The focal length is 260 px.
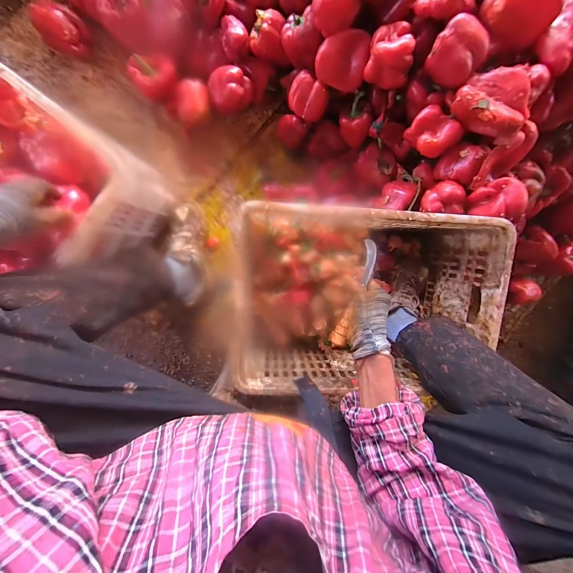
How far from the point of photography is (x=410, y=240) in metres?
0.662

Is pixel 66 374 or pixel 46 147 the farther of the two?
pixel 46 147

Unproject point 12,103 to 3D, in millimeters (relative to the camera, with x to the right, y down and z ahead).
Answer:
(-443, -296, 424)

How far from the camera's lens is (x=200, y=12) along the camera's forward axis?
0.531 metres

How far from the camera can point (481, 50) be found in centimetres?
42.2

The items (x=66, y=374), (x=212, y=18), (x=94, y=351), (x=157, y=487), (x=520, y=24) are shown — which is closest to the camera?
(x=157, y=487)

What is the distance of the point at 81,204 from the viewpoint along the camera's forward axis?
41.2 centimetres

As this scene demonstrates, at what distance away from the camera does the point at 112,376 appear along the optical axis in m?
0.298

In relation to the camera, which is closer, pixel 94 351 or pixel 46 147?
pixel 94 351

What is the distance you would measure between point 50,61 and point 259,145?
48.7cm

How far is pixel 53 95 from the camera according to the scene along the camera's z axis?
616 mm

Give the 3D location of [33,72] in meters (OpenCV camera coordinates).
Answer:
(-0.571, -0.483, 0.592)

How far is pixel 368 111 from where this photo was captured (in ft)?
1.785

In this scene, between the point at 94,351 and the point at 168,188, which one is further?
the point at 168,188

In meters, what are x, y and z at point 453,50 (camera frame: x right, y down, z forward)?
(0.268, -0.377, 0.419)

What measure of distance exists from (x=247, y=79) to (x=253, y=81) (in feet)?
0.118

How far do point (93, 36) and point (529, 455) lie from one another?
3.549 feet

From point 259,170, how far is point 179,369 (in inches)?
23.02

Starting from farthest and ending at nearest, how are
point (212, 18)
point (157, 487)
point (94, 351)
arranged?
point (212, 18) → point (94, 351) → point (157, 487)

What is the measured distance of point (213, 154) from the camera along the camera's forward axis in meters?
0.650

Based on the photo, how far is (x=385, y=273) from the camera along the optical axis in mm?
658

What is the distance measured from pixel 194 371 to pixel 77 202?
1.626 ft

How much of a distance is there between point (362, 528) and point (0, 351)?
0.371 metres
